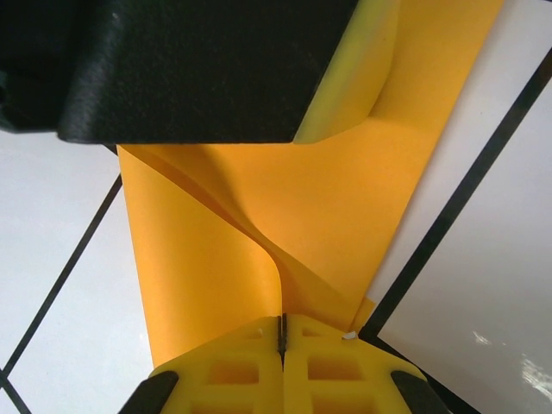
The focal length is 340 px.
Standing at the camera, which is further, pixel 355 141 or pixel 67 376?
pixel 67 376

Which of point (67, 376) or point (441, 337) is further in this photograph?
point (67, 376)

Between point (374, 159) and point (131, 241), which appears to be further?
point (131, 241)

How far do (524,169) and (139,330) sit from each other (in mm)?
122

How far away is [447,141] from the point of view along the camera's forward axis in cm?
8.9

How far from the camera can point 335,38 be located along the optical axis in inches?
2.11

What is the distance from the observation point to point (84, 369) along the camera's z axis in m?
0.120

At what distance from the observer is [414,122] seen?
0.302 ft

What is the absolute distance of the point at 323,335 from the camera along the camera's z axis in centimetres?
7.8

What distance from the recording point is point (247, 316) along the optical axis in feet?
0.331

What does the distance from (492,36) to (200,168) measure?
0.299 feet

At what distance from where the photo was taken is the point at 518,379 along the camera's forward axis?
77 millimetres

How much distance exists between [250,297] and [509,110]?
8.5 cm

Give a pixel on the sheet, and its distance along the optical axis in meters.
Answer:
(198, 250), 0.108 meters

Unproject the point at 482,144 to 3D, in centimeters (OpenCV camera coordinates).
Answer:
(5.3, -1.7, 8.6)

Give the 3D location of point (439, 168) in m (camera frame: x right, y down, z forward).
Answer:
(0.043, -0.011, 0.089)

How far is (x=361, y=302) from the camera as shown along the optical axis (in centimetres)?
9.1

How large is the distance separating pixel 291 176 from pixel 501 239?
56 mm
